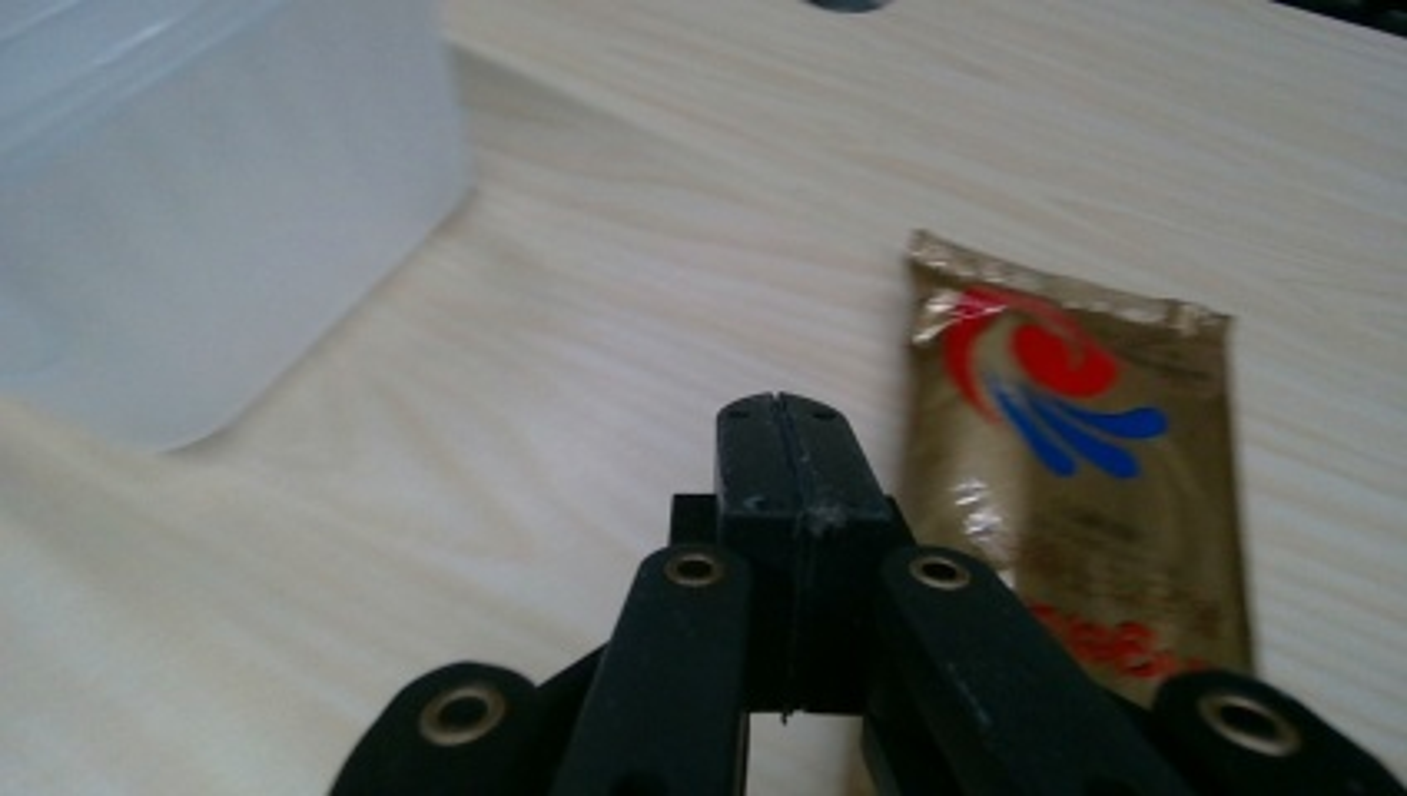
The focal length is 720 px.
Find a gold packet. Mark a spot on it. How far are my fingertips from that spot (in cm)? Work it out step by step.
Where the fingertips would meet: at (759, 439), depth ≈ 11.2 cm
Gold packet: at (1066, 465), depth ≈ 19.0 cm
Forward = object depth − fingertip depth = 19.0 − 11.2 = 7.8 cm
Right of the fingertips ≈ 8.8 cm
Down from the fingertips ≈ 1.2 cm
Total distance = √(forward² + right² + down²) = √(7.8² + 8.8² + 1.2²) = 11.8 cm
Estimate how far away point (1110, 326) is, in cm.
21.3
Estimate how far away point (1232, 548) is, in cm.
18.2
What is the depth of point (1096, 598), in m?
0.17
